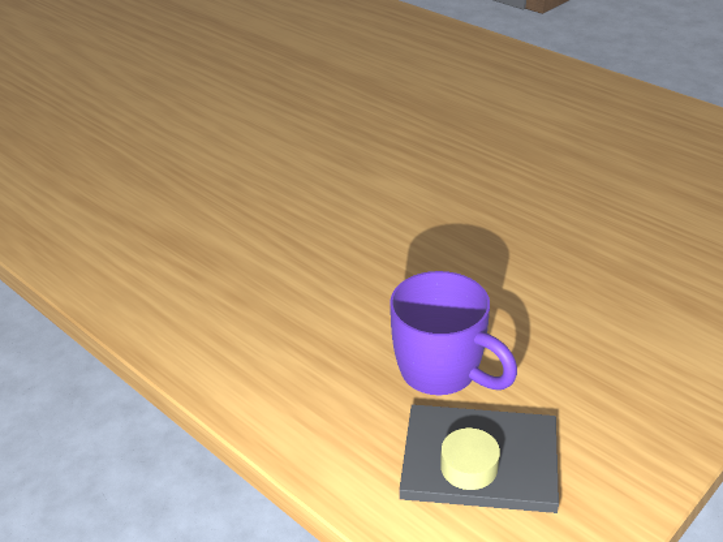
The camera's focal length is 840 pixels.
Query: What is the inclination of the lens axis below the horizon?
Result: 38°.
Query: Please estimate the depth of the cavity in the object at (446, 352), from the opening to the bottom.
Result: 6.3 cm.
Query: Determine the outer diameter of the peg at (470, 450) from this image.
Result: 3.9 cm.
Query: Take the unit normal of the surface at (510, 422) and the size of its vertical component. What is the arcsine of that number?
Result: 90°.
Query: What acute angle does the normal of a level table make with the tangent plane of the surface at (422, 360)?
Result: 3°.
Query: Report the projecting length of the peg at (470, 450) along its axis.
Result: 1.7 cm.
